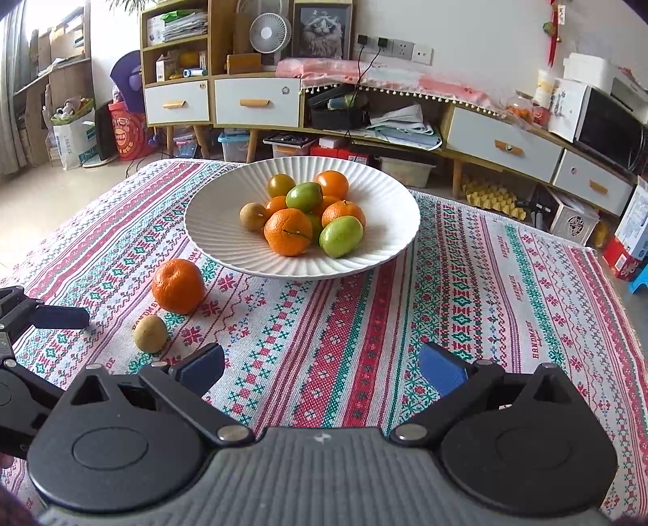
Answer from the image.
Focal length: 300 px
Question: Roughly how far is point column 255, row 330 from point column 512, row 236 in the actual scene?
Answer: 32.7 centimetres

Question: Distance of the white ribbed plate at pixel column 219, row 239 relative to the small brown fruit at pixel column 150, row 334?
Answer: 9.7 centimetres

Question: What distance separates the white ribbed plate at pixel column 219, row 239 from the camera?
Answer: 23.8 centimetres

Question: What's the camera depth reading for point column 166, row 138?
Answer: 123.7 centimetres

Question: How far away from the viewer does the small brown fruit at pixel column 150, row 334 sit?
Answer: 17.9 centimetres

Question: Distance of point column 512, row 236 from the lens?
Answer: 32.8 centimetres

